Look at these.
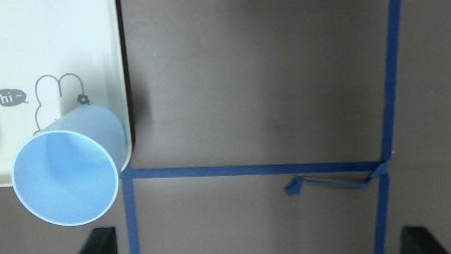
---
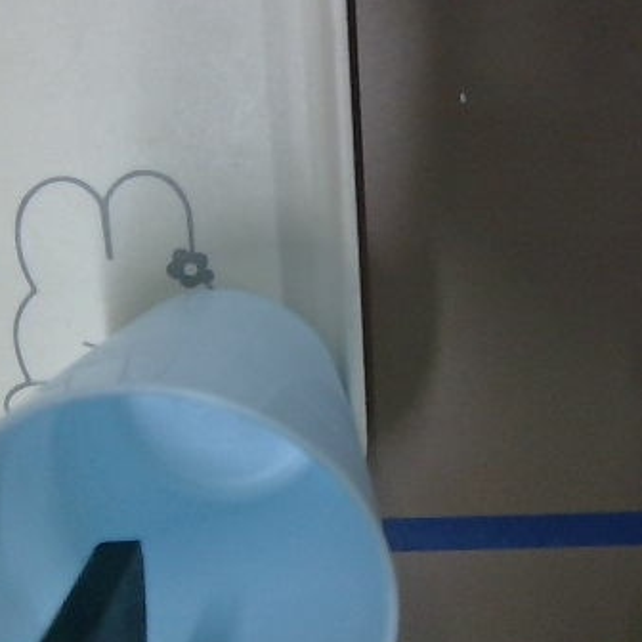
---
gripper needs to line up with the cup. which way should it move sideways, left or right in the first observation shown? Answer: left
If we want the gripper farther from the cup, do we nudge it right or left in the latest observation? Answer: right
